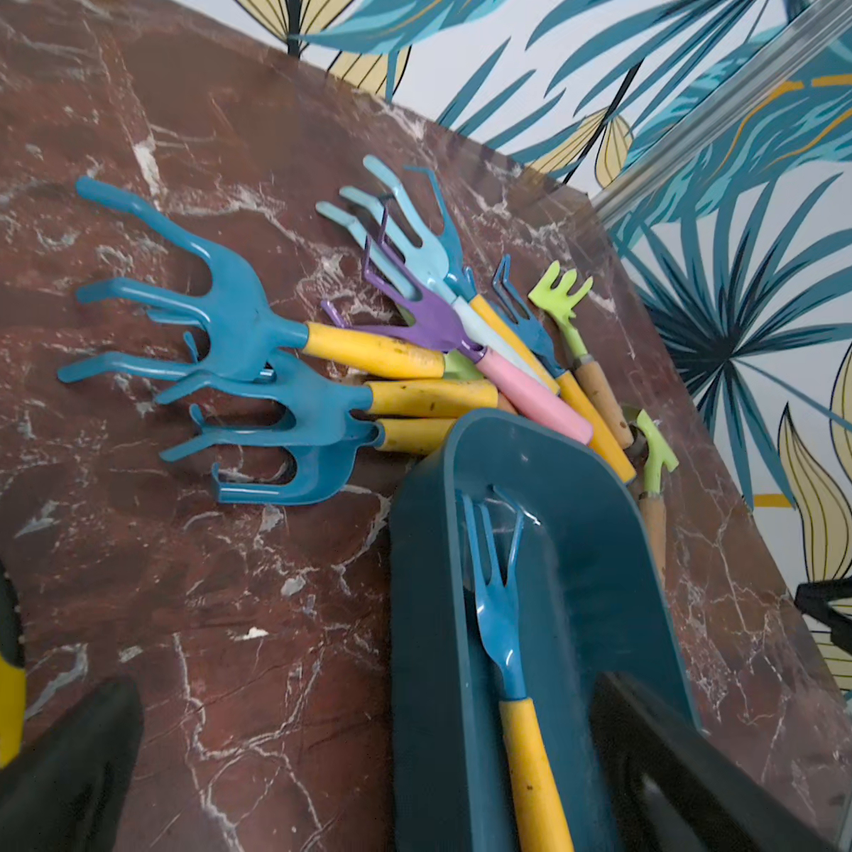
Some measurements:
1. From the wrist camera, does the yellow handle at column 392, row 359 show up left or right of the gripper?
Right.
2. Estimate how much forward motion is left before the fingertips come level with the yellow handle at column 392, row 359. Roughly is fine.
~22 centimeters.
